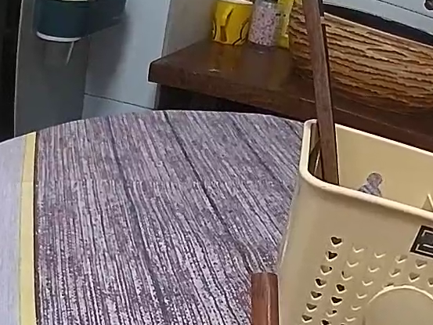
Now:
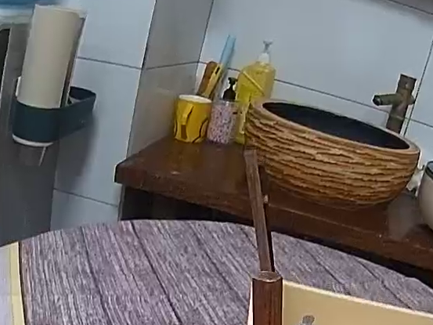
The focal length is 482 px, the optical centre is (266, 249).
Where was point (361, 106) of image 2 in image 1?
[411, 13]
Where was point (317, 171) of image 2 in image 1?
[367, 68]
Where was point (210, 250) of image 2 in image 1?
[251, 140]
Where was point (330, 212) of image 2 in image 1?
[381, 114]
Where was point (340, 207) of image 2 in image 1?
[392, 109]
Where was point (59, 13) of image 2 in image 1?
out of view
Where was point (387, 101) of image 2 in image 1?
out of view
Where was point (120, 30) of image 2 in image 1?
out of view
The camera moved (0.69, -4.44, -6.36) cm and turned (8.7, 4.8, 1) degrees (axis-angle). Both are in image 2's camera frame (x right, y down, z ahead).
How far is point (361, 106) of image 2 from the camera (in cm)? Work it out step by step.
Same point in image 1: (411, 13)
Lens distortion: too large to triangulate
Estimated depth: about 122.1 cm
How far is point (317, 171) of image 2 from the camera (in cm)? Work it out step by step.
Same point in image 1: (367, 68)
Lens distortion: too large to triangulate
Estimated depth: about 88.1 cm
